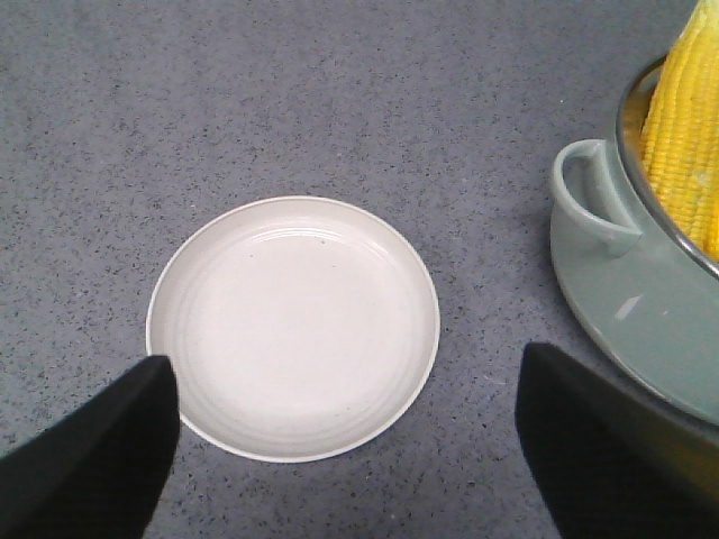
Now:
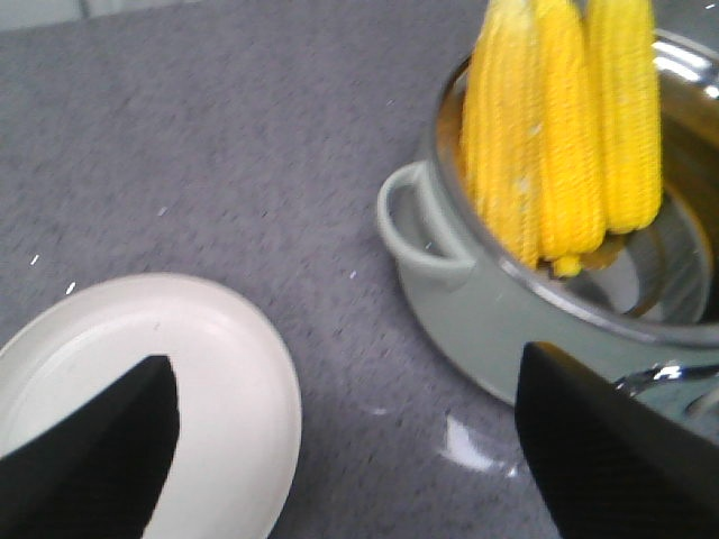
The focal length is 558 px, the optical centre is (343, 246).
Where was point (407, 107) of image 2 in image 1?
[577, 108]
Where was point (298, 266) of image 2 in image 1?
[450, 224]
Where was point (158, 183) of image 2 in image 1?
[340, 131]
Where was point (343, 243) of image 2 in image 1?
[495, 214]
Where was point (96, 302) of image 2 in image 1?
[280, 211]
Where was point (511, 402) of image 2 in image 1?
[642, 380]
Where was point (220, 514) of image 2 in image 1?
[354, 405]
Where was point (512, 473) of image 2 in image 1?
hidden
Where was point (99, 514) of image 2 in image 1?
on the gripper
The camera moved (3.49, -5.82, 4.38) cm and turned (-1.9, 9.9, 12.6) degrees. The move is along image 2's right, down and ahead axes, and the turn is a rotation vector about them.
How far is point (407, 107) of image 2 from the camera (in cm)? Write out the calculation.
Match in image 1: (577, 108)
Lens distortion: small
Corrected for the turn = (577, 108) rotated by (1.9, -9.9, -12.6) degrees = (437, 60)
Disparity in y = 60 - 107 = -47 px
Pixels from centre = 60 - 246 = -186 px
Depth = (focal length · move down - pixels from centre · move ahead) / disparity = (558 · (-5.82) - (-186) · 4.38) / (-47) = (-3247.56 - (-814.68)) / (-47) = -2432.88 / (-47) = 51.8 cm
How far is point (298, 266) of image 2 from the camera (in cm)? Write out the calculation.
Match in image 1: (450, 224)
Lens distortion: small
Corrected for the turn = (450, 224) rotated by (1.9, -9.9, -12.6) degrees = (344, 194)
Disparity in y = 194 - 266 = -72 px
Pixels from centre = 194 - 246 = -52 px
Depth = (focal length · move down - pixels from centre · move ahead) / disparity = (558 · (-5.82) - (-52) · 4.38) / (-72) = (-3247.56 - (-227.76)) / (-72) = -3019.8 / (-72) = 41.9 cm
